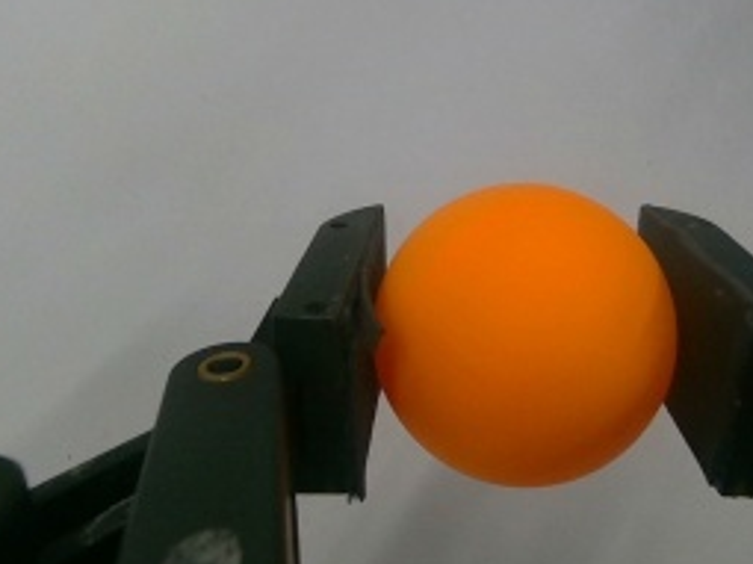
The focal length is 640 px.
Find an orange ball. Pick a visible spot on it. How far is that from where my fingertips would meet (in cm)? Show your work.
Where the fingertips would meet: at (504, 287), depth ≈ 11.2 cm
Orange ball: at (527, 352), depth ≈ 7.8 cm
Forward = object depth - fingertip depth = 7.8 - 11.2 = -3.4 cm
Right of the fingertips ≈ 0.0 cm
Down from the fingertips ≈ 0.6 cm
Straight-line distance = sqrt(forward^2 + right^2 + down^2) = sqrt((-3.4)^2 + 0.0^2 + 0.6^2) = 3.5 cm
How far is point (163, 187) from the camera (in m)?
0.175
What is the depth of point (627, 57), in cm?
22.0
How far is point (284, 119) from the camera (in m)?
0.191
